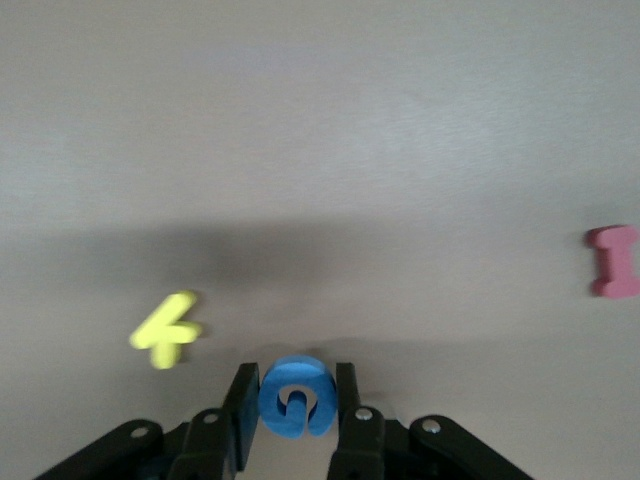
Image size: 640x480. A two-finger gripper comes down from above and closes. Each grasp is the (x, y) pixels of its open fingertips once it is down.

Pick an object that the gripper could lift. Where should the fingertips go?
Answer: [[140, 294], [208, 357]]

